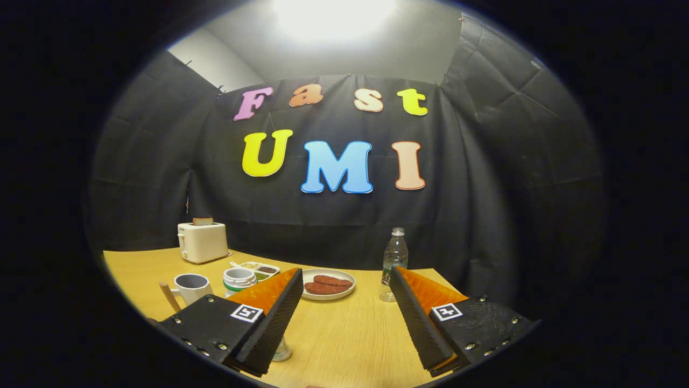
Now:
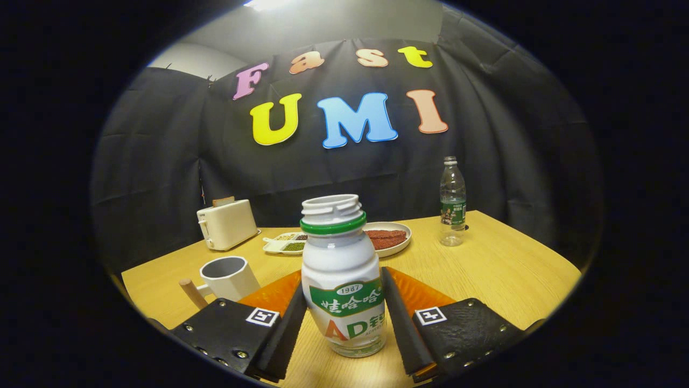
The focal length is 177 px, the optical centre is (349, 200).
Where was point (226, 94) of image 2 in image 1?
[229, 112]
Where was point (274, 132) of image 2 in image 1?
[260, 165]
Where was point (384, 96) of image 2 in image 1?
[369, 146]
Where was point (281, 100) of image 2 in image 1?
[273, 133]
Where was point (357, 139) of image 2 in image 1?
[333, 188]
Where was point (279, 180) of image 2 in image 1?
[256, 212]
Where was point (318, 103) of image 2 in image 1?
[306, 145]
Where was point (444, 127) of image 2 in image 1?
[421, 184]
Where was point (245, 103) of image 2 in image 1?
[243, 126]
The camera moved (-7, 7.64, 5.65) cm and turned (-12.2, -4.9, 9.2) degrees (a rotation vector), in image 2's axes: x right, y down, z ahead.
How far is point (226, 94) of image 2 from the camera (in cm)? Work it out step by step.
Same point in image 1: (229, 112)
Lens distortion: too large to triangulate
Depth ≈ 92.2 cm
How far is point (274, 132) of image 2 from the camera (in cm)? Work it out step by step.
Same point in image 1: (260, 165)
Lens distortion: too large to triangulate
Depth ≈ 86.0 cm
